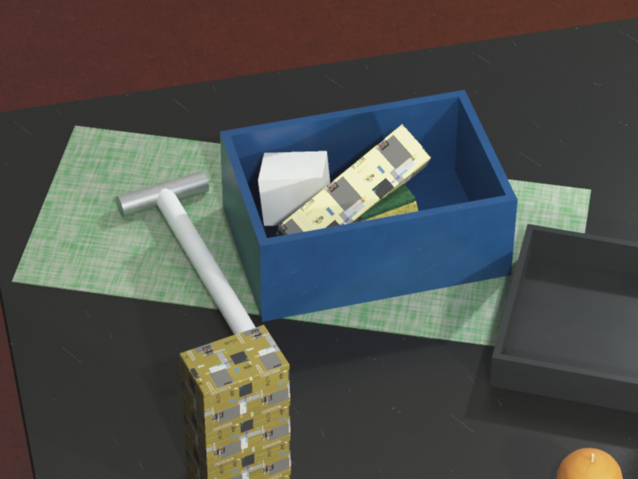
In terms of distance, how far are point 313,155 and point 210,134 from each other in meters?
0.22

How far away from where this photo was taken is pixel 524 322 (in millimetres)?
2532

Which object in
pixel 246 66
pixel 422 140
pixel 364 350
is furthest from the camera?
pixel 246 66

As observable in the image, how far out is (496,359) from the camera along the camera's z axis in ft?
7.99

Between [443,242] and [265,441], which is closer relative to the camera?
[265,441]

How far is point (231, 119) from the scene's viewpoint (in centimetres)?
279.7

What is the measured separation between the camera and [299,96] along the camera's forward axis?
2830 mm

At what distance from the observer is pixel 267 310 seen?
8.292ft

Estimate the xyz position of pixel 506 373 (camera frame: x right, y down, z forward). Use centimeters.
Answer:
(20.7, 14.7, 244.5)

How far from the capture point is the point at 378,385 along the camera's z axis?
246.8cm

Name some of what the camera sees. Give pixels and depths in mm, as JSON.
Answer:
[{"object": "box", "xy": [361, 184], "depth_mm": 2541}]

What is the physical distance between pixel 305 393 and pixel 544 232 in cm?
35.3

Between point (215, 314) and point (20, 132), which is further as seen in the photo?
point (20, 132)

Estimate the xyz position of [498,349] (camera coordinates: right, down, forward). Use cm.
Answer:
(19.7, 12.1, 244.4)

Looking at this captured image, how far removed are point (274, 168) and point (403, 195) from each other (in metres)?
0.16

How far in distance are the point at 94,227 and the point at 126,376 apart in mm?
246

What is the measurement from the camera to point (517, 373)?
96.11 inches

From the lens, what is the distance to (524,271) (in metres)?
2.57
